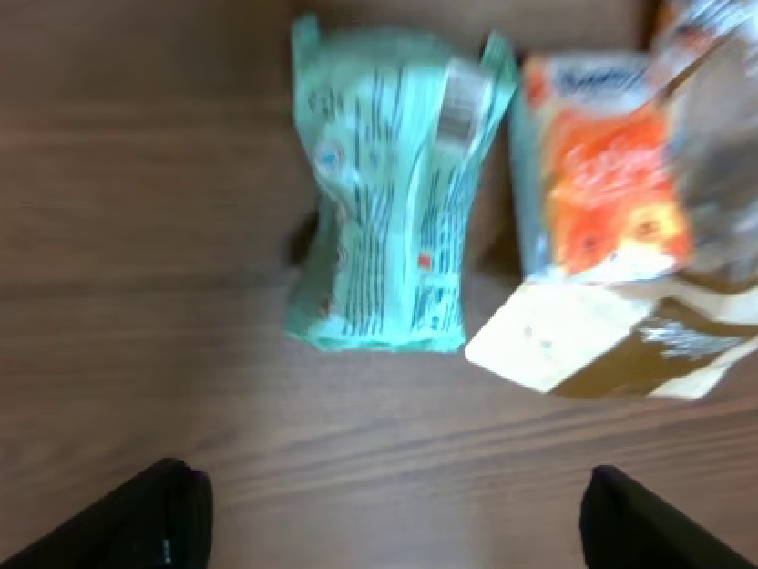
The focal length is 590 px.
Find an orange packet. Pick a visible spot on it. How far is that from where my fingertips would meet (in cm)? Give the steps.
Where the fingertips would meet: at (392, 490), depth ≈ 9.5 cm
Orange packet: at (607, 232), depth ≈ 18.5 cm
Ahead = object depth − fingertip depth = 18.5 − 9.5 = 9.0 cm
Right of the fingertips ≈ 6.6 cm
Down from the fingertips ≈ -4.9 cm
Straight-line distance = √(ahead² + right² + down²) = √(9.0² + 6.6² + (-4.9)²) = 12.2 cm
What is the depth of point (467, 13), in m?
0.206
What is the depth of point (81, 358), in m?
0.272
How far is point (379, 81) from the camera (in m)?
0.190
